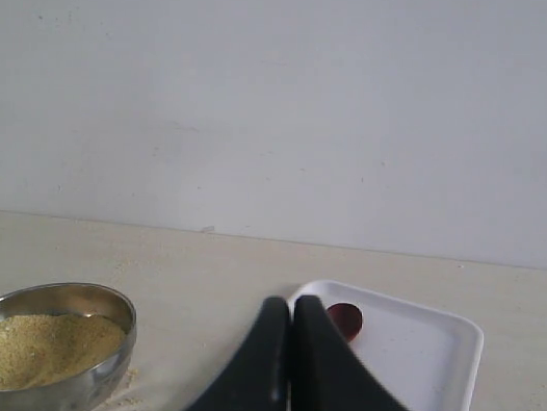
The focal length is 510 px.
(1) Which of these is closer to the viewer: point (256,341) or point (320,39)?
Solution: Point (256,341).
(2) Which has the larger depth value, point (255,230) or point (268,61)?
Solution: Point (255,230).
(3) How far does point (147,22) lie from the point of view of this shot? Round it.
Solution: Roughly 63 cm.
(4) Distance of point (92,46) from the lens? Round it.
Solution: Roughly 66 cm.
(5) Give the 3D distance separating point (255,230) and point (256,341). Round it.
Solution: Roughly 63 cm.
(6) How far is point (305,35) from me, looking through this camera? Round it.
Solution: Roughly 59 cm.
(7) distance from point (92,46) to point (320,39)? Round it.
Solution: Roughly 29 cm.
